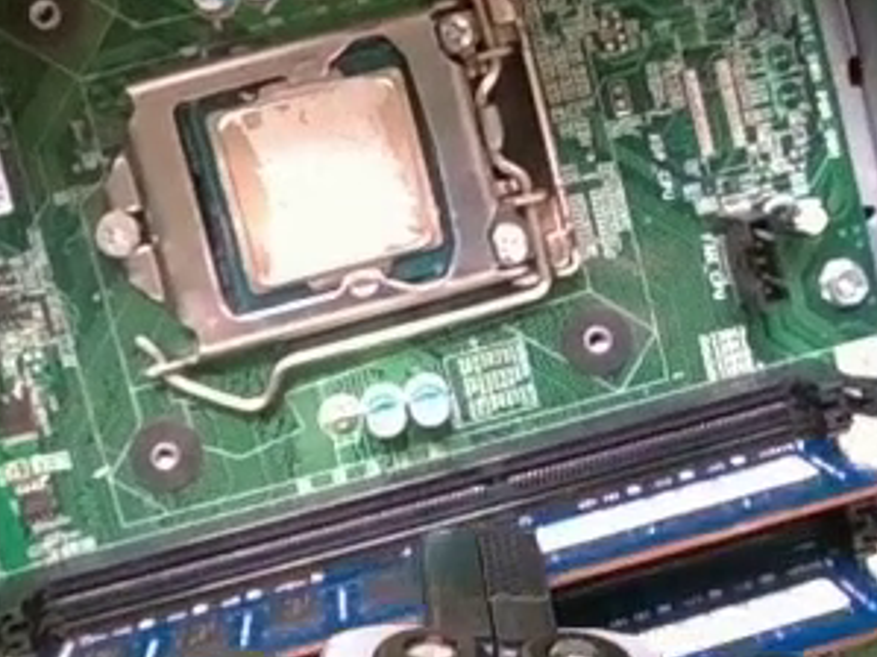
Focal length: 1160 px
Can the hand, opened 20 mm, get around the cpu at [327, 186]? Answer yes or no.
No
